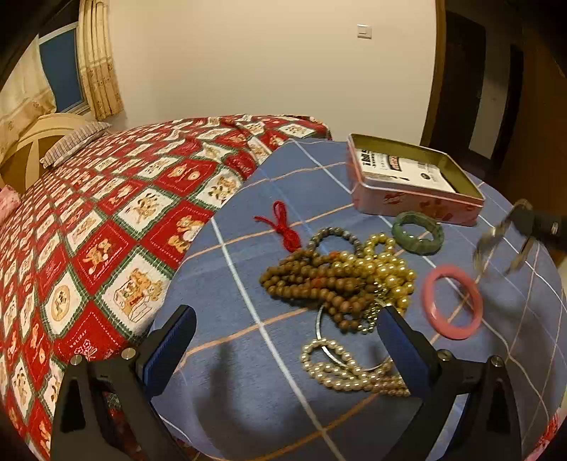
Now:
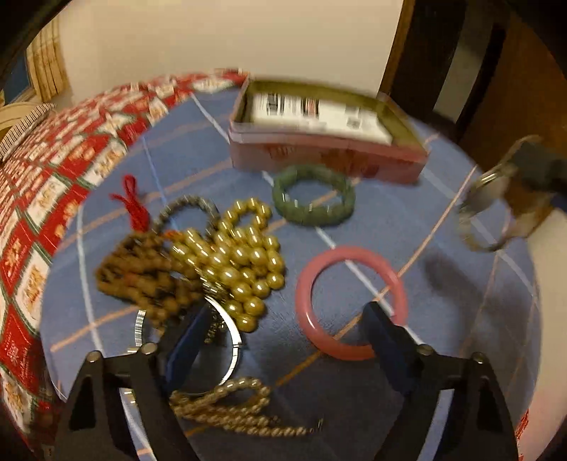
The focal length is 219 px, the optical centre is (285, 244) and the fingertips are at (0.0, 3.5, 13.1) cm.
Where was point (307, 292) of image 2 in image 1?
[429, 296]
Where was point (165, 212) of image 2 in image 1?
[317, 237]
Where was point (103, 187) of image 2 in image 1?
[235, 208]
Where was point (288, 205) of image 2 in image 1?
[407, 238]
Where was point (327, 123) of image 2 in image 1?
[409, 176]
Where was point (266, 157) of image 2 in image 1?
[382, 202]
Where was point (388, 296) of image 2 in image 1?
[470, 300]
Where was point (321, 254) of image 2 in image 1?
[431, 271]
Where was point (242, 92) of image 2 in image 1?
[352, 148]
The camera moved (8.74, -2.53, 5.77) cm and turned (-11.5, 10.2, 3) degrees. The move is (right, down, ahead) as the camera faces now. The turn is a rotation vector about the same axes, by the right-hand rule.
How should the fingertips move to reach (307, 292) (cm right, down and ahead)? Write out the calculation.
In image 1: (429, 296)
Lens distortion: too large to triangulate
Estimated depth ~ 13.3 cm
Right of the camera = (x - centre x) * depth / focal length = (307 - 285) * 13.3 / 219 = 1.3 cm
Down from the camera = (y - centre y) * depth / focal length = (292 - 244) * 13.3 / 219 = 2.9 cm
From the fingertips = (right, down, depth) - fingertips = (1.3, 2.9, 13.3) - (0.0, 3.5, 13.1) = (1.3, -0.6, 0.2) cm
If I closed now, would that point be between the fingertips? yes
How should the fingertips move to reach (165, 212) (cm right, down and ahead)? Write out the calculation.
In image 1: (317, 237)
Lens distortion: too large to triangulate
Estimated depth ~ 15.8 cm
Right of the camera ~ -9.8 cm
Down from the camera ~ -2.6 cm
From the fingertips = (right, down, depth) - fingertips = (-9.8, -2.6, 15.8) - (0.0, 3.5, 13.1) = (-9.8, -6.1, 2.7) cm
If I closed now, would that point be between the fingertips? no
